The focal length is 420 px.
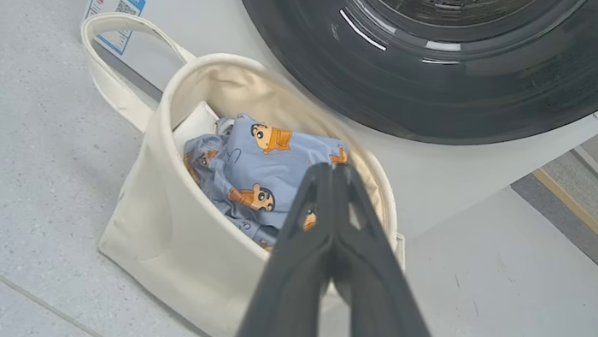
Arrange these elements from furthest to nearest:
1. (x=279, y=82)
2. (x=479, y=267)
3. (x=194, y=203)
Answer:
(x=479, y=267)
(x=279, y=82)
(x=194, y=203)

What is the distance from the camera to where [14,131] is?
54.8cm

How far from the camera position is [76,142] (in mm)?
583

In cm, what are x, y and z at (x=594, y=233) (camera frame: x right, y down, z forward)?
(95.6, 21.5, 128.0)

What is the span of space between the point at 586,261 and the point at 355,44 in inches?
50.56

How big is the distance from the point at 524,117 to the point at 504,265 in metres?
0.674

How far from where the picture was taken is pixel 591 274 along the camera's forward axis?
128.1cm

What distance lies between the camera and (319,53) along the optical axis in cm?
48.7

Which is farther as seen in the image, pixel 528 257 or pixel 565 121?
pixel 528 257

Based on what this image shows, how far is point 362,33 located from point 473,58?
0.134m

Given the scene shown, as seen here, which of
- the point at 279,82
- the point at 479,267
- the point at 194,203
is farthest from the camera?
the point at 479,267

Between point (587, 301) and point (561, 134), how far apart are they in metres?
0.958

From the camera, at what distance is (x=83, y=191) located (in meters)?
0.557

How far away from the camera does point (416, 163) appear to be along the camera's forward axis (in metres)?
0.592

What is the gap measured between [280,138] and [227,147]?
63mm

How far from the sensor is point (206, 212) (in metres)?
0.382

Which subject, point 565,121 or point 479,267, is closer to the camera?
point 565,121

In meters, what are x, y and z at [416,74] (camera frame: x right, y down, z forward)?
(0.140, -0.110, 0.481)

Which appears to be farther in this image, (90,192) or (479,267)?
(479,267)

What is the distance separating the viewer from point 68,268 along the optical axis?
50.7cm

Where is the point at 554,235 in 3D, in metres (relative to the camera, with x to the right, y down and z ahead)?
(0.799, 0.214, 1.252)

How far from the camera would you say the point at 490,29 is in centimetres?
44.6

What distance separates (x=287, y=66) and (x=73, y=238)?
320mm
